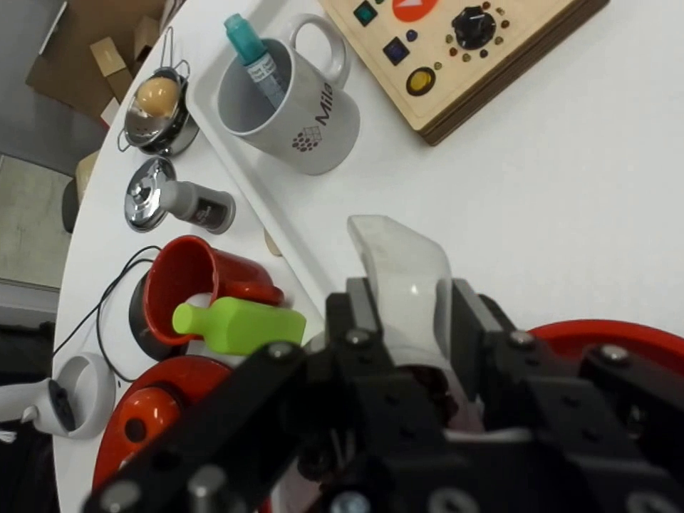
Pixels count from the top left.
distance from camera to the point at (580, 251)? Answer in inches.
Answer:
about 13.5 in
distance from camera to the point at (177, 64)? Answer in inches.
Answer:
about 25.2 in
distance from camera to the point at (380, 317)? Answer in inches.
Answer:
about 6.0 in
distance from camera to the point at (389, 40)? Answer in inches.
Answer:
about 17.1 in
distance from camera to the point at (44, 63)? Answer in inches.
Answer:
about 35.3 in
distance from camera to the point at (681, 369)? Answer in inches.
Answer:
about 10.5 in
